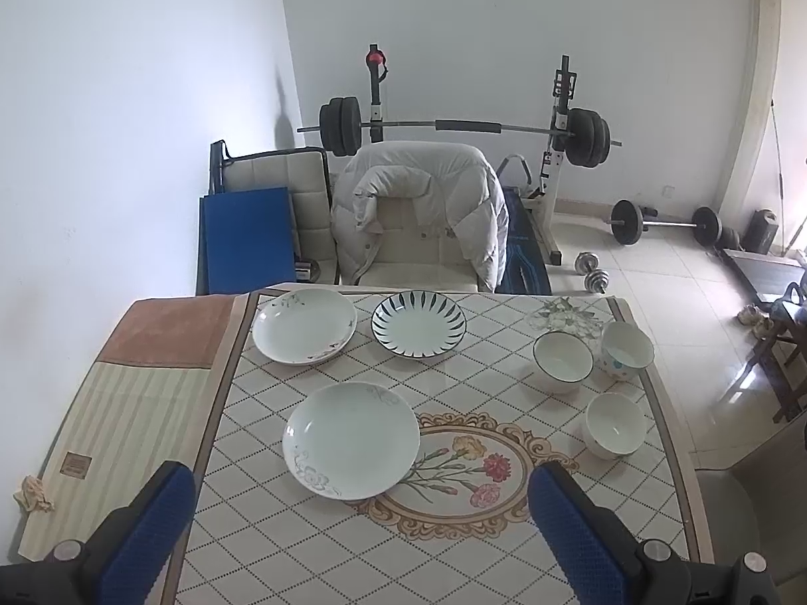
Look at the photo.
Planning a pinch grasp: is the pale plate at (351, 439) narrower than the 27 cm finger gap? yes
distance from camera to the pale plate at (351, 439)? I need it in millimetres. Approximately 604 mm.
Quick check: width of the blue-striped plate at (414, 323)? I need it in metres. My estimate is 0.178 m.
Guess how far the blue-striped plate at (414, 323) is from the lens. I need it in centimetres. Roughly 75.7 cm.
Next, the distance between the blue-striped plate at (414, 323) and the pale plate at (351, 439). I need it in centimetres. The distance is about 26.6 cm.
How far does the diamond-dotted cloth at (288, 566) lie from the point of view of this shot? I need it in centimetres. Roughly 47.5 cm from the viewpoint.
